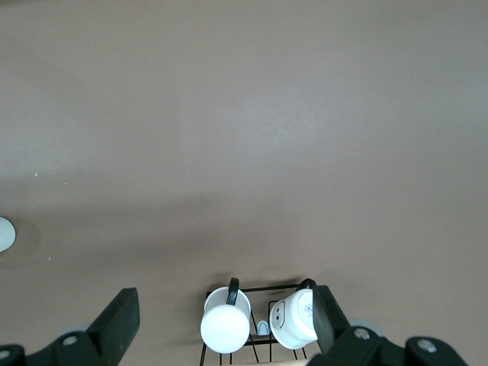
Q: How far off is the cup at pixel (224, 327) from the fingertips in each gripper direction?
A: Head 2.4 centimetres to the left, 23.0 centimetres down and 32.6 centimetres forward.
